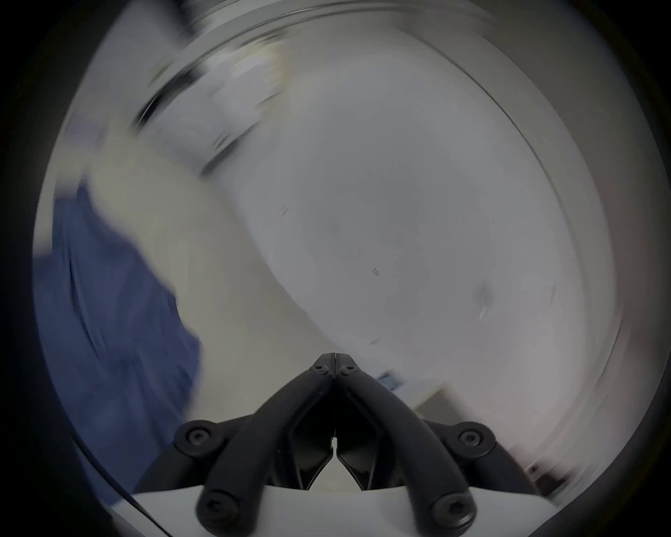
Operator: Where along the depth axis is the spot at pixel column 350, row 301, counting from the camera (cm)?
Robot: Around 118.0 cm.
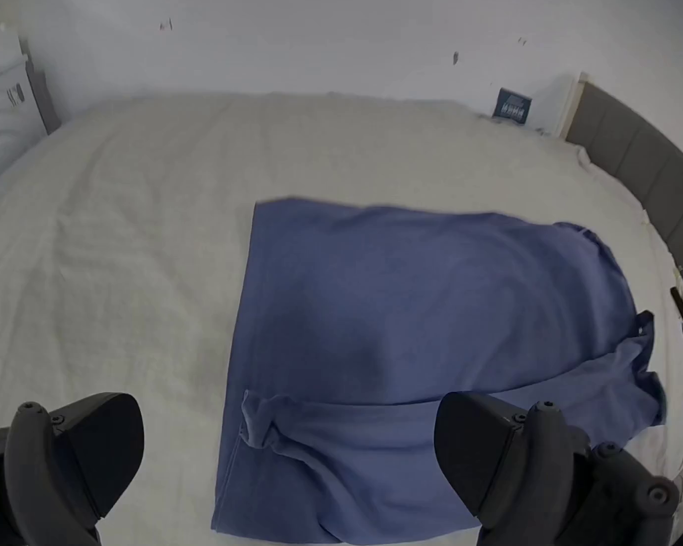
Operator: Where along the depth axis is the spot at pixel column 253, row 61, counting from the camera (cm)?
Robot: Around 71.2 cm.
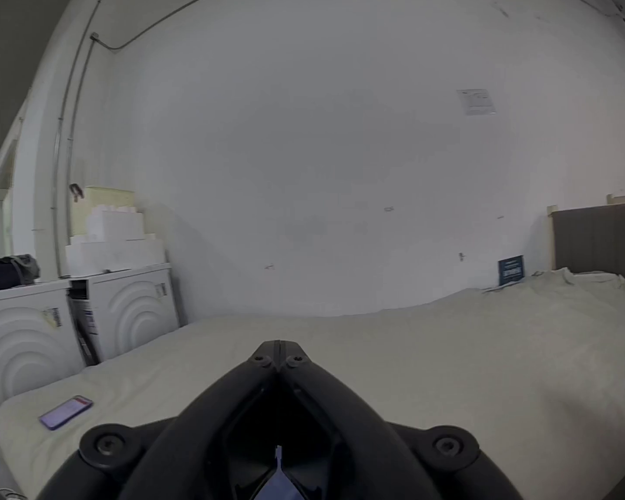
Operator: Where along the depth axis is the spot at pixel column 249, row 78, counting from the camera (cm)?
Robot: Around 123.1 cm.
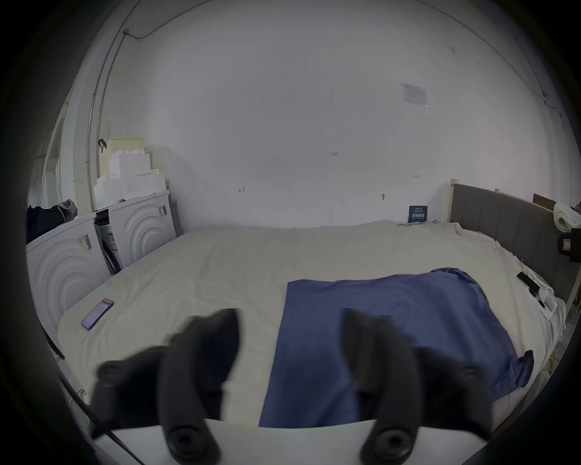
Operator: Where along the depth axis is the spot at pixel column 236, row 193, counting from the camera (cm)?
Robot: Around 118.2 cm.
